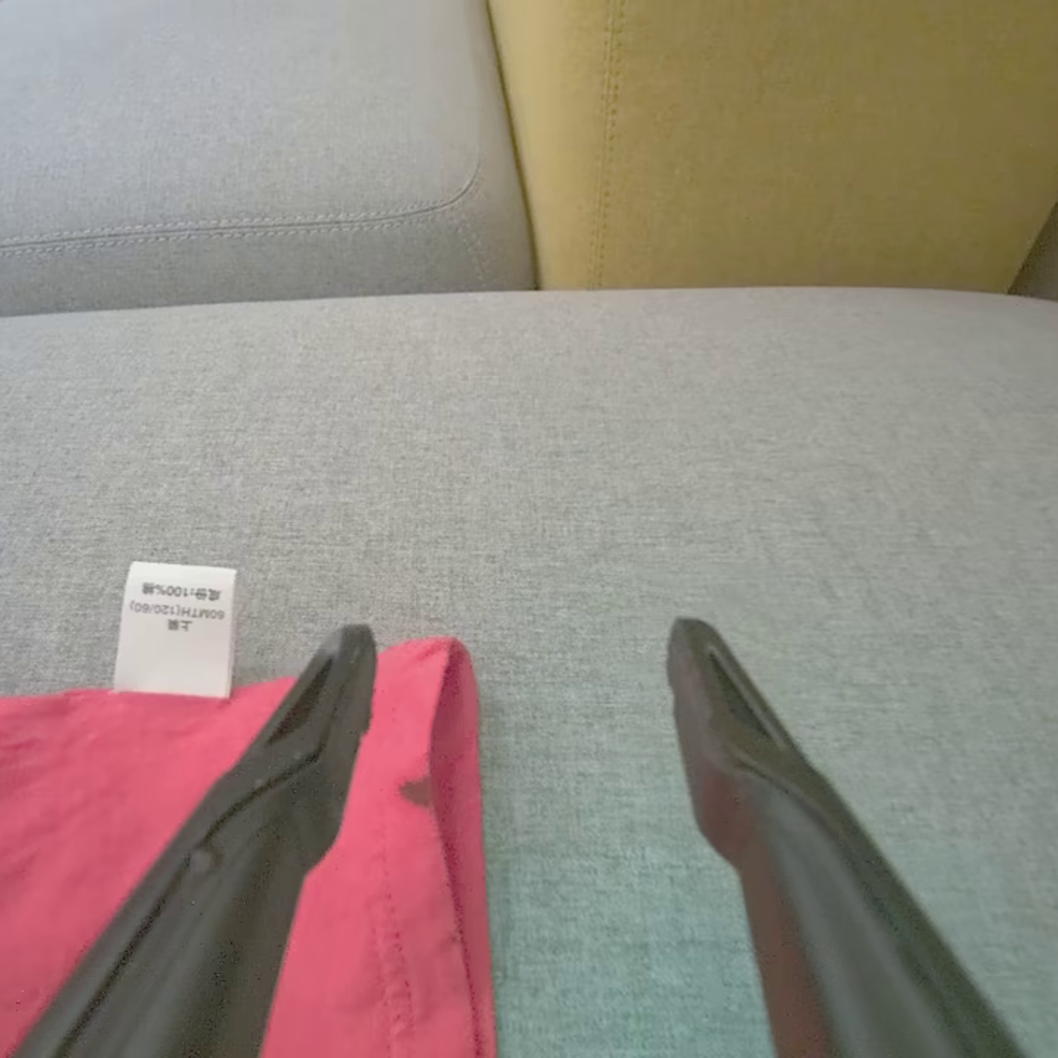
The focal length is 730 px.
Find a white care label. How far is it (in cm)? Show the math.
Location: (175, 628)
Endpoints: (120, 625), (234, 633)
Size in the image = sqrt((234 - 120)**2 + (633 - 625)**2) = 114 px
Physical size ~ 3.1 cm
Distance from the camera = focal length * physical size / size in the image = 730 * 3.1 / 114 = 19.9 cm
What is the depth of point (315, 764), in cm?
8.4
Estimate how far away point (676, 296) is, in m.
0.34
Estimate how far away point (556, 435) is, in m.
0.25
